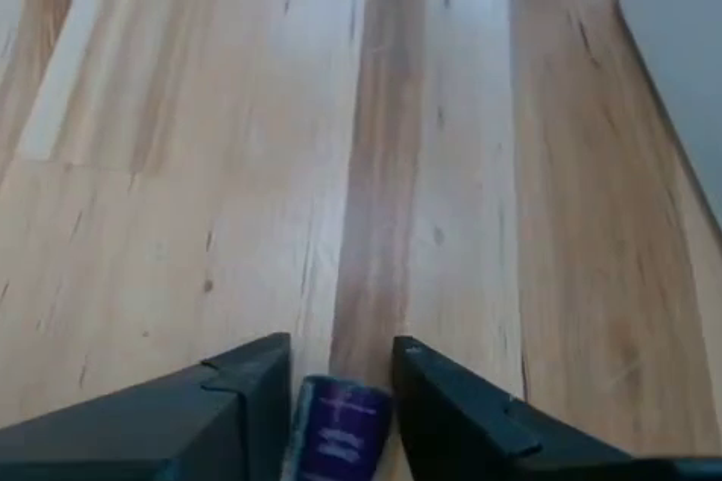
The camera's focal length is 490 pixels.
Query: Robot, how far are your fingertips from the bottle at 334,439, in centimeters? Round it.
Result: Looks like 3 cm.
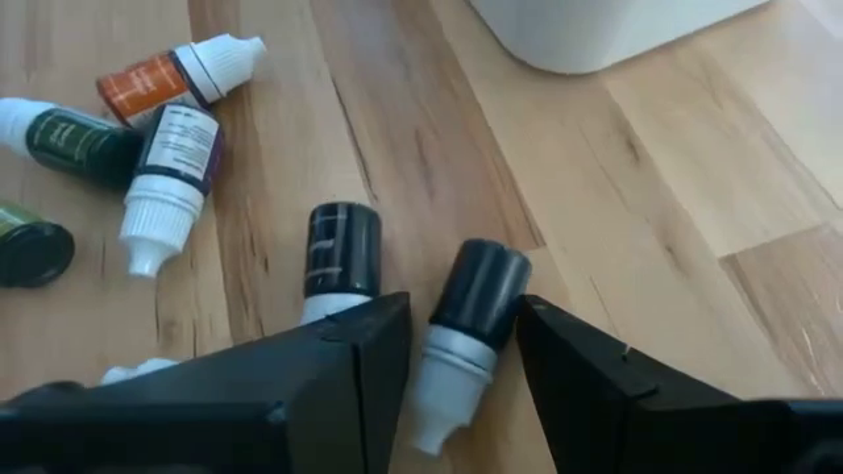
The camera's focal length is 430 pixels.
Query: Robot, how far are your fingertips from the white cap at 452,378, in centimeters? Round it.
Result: Looks like 2 cm.
